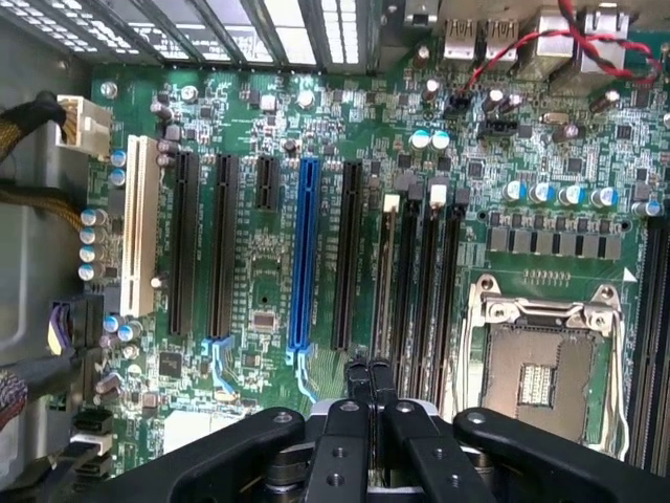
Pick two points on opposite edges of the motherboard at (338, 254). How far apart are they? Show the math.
Real span ≈ 27.1 cm
Opposite edges: (86, 264), (645, 244)
Span in the image = √((645 − 86)² + (264 − 244)²) = 559 px
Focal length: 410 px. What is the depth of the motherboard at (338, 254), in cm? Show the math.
Depth = focal length × real span ÷ span in the image = 410 × 27.1 ÷ 559 = 19.9 cm
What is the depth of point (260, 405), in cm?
20.9
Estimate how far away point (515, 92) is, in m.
0.192
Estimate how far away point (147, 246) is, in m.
0.199
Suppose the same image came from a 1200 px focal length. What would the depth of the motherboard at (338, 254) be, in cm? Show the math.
Depth = focal length × real span ÷ span in the image = 1200 × 27.1 ÷ 559 = 58.2 cm
